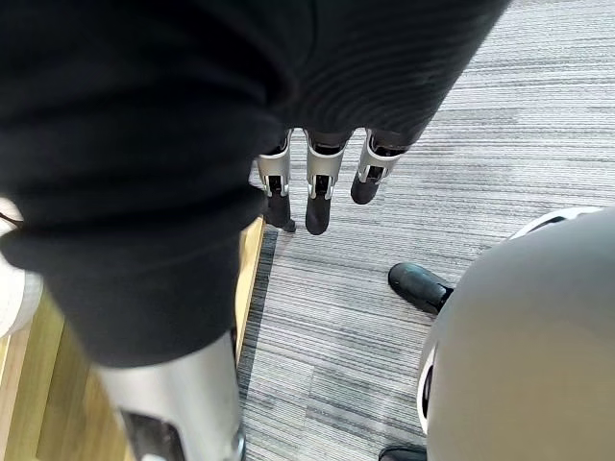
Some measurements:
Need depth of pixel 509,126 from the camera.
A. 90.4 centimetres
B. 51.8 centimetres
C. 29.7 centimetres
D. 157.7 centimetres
B. 51.8 centimetres
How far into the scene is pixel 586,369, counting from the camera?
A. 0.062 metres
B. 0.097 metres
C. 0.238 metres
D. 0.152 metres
B. 0.097 metres
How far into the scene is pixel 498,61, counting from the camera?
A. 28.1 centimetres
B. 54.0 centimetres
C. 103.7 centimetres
B. 54.0 centimetres
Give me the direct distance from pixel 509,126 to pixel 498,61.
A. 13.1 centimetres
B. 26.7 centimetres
A. 13.1 centimetres
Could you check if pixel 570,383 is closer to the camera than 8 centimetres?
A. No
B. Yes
A. No
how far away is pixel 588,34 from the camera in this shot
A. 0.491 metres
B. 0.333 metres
A. 0.491 metres
